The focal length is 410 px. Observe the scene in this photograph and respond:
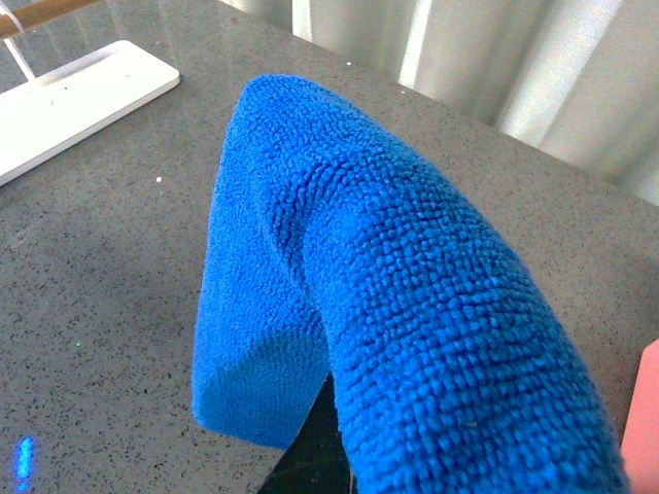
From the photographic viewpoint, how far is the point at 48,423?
263 mm

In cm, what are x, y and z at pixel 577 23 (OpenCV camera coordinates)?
(21.4, -19.8, 35.1)

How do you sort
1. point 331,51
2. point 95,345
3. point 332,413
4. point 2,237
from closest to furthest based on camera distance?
point 332,413 → point 95,345 → point 2,237 → point 331,51

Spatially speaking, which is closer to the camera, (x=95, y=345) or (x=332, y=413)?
(x=332, y=413)

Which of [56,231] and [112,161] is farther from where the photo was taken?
[112,161]

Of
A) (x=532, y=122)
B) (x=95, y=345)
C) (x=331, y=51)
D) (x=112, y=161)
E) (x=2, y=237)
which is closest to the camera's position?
(x=95, y=345)

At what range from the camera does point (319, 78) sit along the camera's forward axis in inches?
19.40

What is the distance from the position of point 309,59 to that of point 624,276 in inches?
16.52

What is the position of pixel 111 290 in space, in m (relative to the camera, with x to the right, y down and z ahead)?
(-0.170, 0.030, 0.318)

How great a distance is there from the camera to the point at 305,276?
0.078 metres

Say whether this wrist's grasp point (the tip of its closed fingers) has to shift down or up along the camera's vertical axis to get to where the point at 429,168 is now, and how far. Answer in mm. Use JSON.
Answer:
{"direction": "up", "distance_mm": 38}

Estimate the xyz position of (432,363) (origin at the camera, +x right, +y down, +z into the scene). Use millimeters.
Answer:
(14, 16, 57)

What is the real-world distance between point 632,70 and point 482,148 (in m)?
0.139

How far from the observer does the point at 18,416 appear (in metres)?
0.264

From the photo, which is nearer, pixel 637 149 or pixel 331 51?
pixel 637 149

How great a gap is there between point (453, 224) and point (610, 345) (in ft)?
1.067

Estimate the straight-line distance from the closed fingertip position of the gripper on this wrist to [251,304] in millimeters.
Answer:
30

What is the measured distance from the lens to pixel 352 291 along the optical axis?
65mm

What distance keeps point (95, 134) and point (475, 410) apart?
46.9 centimetres

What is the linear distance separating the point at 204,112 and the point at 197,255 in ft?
0.627

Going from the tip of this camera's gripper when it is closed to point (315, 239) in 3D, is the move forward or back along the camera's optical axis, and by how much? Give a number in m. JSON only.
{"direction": "back", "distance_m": 0.027}

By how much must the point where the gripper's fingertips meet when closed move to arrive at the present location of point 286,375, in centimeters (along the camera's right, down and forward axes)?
(-2.0, 1.2, 1.3)

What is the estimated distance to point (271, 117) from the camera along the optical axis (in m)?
0.092

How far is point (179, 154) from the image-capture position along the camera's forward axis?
0.408m

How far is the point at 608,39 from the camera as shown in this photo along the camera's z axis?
339 mm

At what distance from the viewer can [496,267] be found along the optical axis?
2.56 inches

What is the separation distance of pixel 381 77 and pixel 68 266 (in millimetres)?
395
